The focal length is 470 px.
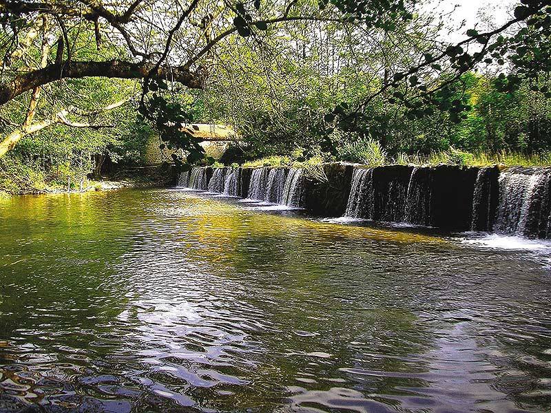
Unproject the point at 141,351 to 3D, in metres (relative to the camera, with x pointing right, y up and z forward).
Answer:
(-1.21, -1.31, 4.21)

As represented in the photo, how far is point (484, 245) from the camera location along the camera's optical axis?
9469 mm

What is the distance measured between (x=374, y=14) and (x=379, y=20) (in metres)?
0.07

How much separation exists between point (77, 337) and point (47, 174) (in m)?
22.0

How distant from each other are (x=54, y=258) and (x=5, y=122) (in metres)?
2.98

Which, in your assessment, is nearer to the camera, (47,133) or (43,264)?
(43,264)

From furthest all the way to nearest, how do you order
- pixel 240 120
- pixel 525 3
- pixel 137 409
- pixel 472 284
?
pixel 472 284, pixel 240 120, pixel 137 409, pixel 525 3

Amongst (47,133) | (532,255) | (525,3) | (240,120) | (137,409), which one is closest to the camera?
(525,3)

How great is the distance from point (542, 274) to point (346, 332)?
12.9 ft

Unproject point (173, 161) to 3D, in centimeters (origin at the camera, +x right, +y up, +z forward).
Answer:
(-60, 26, 273)

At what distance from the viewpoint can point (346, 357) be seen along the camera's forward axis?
4156 millimetres

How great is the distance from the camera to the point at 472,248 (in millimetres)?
9188

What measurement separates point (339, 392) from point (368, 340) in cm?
113

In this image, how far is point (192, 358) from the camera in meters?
4.09

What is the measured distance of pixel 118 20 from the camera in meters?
4.42

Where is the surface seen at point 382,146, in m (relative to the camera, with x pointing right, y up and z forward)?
(4.58, 2.55, 19.88)

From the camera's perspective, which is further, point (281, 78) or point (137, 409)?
point (281, 78)

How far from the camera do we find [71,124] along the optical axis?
1073 cm

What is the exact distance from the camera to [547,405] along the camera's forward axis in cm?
329

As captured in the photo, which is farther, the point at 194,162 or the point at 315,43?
the point at 315,43

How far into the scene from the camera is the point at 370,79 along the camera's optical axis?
500cm

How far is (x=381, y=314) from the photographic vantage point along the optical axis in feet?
17.4

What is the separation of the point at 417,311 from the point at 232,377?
262 centimetres
